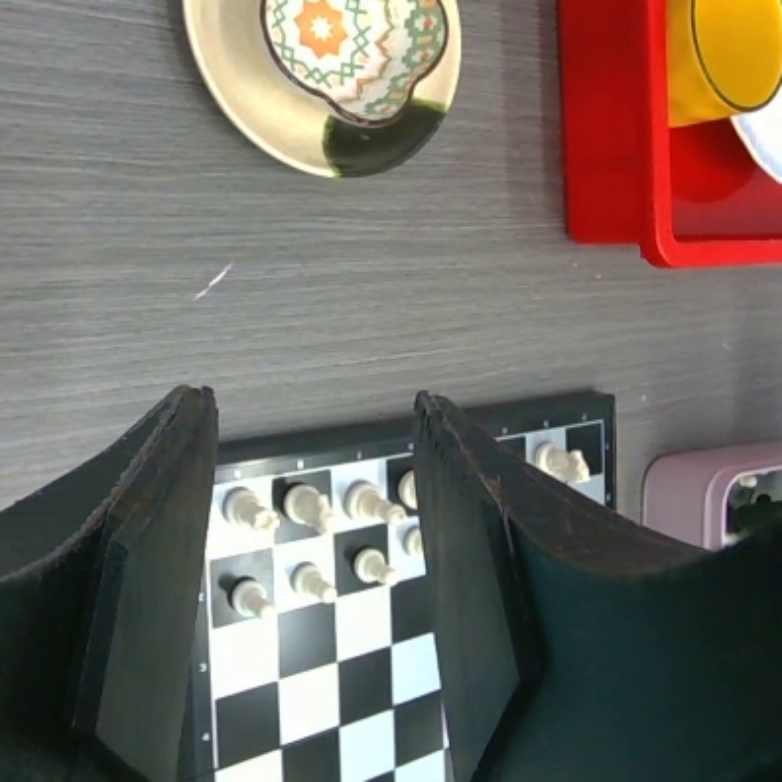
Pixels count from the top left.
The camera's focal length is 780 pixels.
The side offset from the fingertips to the cream saucer at (290, 123) works out to 1.3 centimetres to the left.
The gap from the gripper tips to the small pawn at (363, 505) is around 23.7 centimetres.
Ignoring sideways offset, the cream saucer at (290, 123) is ahead of the fingertips along the approach axis by 22.0 centimetres.
